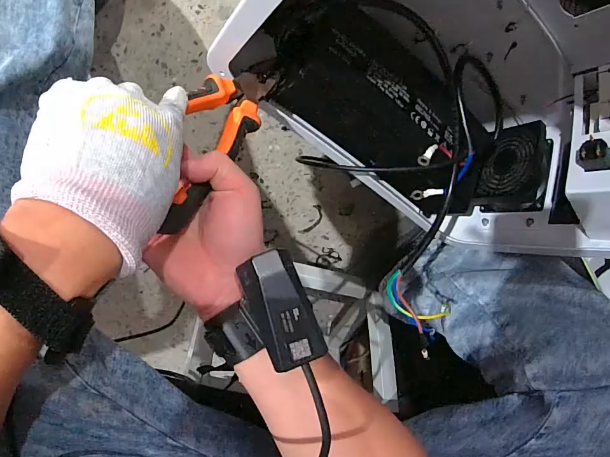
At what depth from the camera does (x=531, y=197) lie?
1.246ft

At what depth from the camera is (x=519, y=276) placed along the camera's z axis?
14.76 inches

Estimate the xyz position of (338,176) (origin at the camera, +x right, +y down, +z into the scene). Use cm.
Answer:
(4.8, -7.1, 54.8)

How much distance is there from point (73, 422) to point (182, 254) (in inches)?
5.68

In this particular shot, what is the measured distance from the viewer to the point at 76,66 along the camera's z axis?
0.949ft

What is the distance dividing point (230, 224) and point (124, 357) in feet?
0.519

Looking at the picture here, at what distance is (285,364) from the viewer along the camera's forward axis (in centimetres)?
21.5

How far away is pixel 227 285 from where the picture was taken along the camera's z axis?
24.9cm

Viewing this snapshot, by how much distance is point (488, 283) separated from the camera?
15.43 inches

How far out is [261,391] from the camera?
25.0 centimetres

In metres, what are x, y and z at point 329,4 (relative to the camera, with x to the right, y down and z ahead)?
(0.030, -0.197, 0.311)

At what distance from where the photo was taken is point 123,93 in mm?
176

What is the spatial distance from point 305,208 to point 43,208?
46.1 centimetres

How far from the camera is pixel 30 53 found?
22.8 centimetres

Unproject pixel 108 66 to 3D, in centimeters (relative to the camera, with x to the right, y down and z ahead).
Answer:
(-24.4, -20.7, 42.4)
